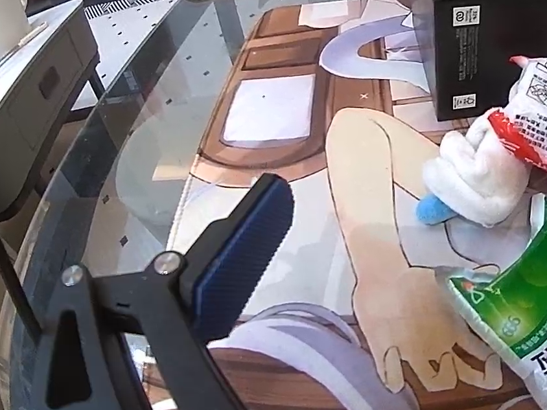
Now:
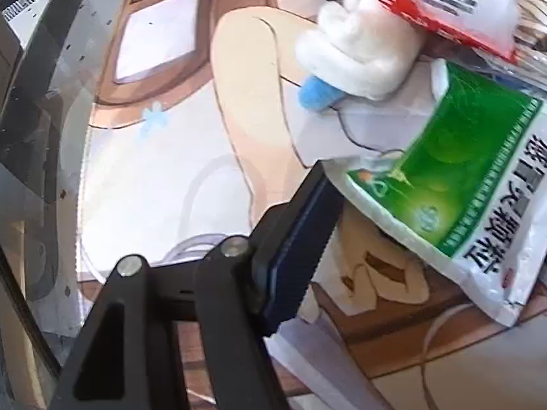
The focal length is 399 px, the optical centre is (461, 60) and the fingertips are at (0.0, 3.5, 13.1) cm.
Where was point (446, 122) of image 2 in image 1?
[539, 252]
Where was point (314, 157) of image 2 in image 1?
[420, 259]
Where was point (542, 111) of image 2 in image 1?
out of view
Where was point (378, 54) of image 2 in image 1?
[497, 192]
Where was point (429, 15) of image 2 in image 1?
out of view
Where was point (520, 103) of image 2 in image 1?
out of view
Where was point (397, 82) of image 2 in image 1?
[507, 214]
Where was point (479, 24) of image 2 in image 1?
out of view
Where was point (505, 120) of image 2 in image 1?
out of view
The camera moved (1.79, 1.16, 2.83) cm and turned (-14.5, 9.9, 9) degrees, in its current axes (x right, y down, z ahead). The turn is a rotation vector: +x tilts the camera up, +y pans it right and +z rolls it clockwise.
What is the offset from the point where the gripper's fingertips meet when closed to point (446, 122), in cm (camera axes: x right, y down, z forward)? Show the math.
Match in image 1: (539, 252)
Lens distortion: too large to triangulate
Depth ≈ 12.0 cm
Right of the camera = (x - centre x) * depth / focal length = (446 - 461) * 12.0 / 399 = -0.5 cm
Down from the camera = (y - centre y) * depth / focal length = (122 - 60) * 12.0 / 399 = 1.9 cm
Offset = (right, down, depth) - fingertips = (-0.5, 1.9, 12.0) - (0.0, 3.5, 13.1) = (-0.5, -1.6, -1.1) cm
Would the fingertips close on that exact spot? no
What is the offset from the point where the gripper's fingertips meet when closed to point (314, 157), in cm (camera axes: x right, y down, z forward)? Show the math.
Match in image 1: (420, 259)
Lens distortion: too large to triangulate
Depth ≈ 13.1 cm
Right of the camera ≈ -5.2 cm
Down from the camera ≈ 3.4 cm
Offset = (right, down, depth) - fingertips = (-5.2, 3.4, 13.1) - (0.0, 3.5, 13.1) = (-5.2, -0.1, 0.0) cm
Would the fingertips close on that exact spot? no
